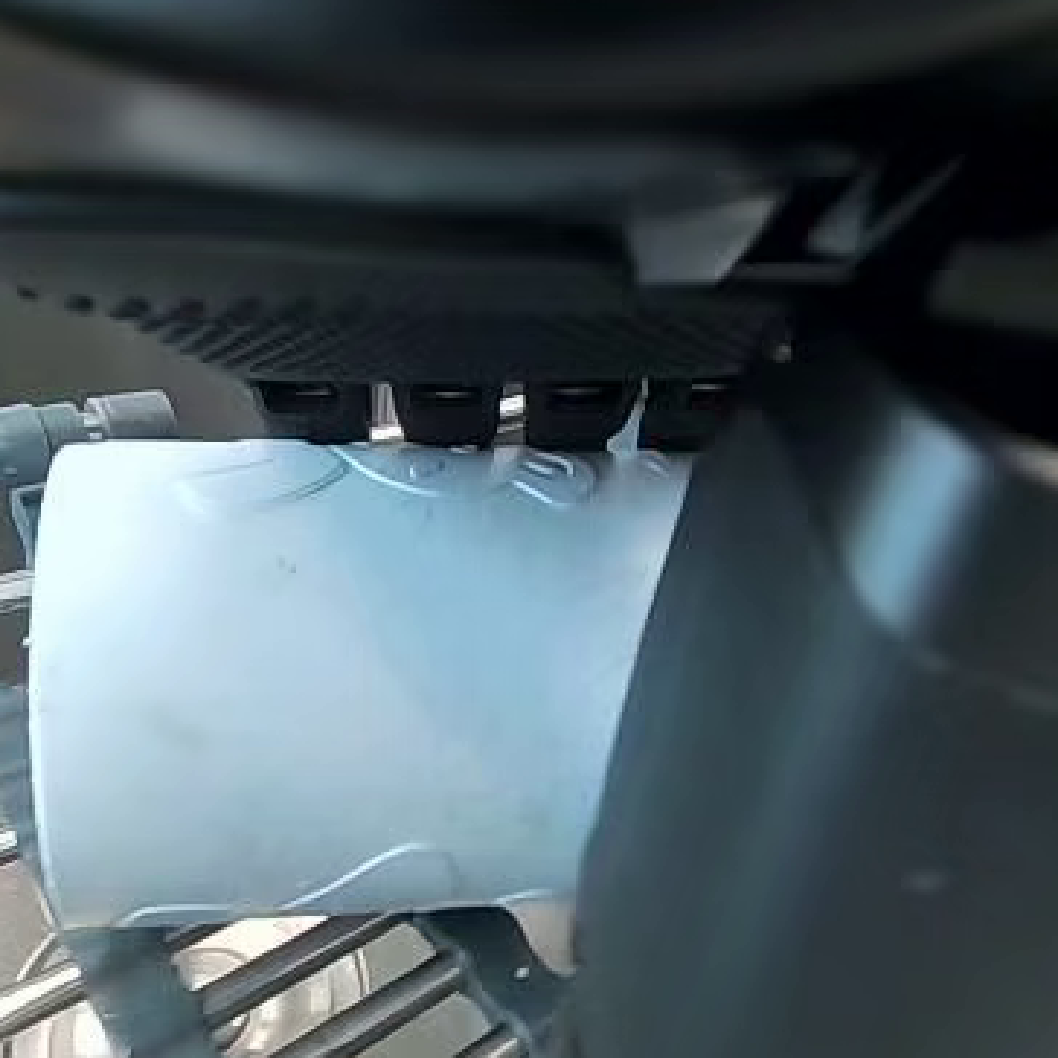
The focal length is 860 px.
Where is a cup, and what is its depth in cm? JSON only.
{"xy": [335, 687], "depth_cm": 7.9}
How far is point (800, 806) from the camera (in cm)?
5.1
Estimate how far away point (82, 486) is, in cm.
8.3
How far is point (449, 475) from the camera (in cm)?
9.0
